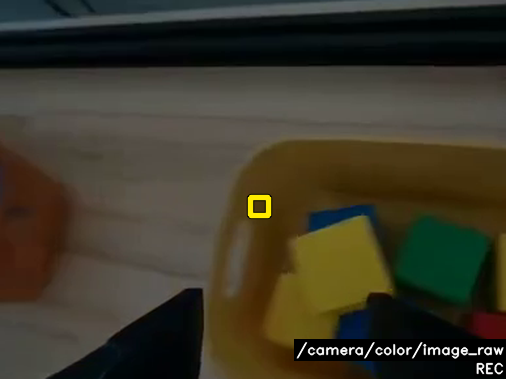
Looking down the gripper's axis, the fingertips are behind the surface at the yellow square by 0.090 metres.
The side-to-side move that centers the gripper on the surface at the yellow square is 0.006 metres left.
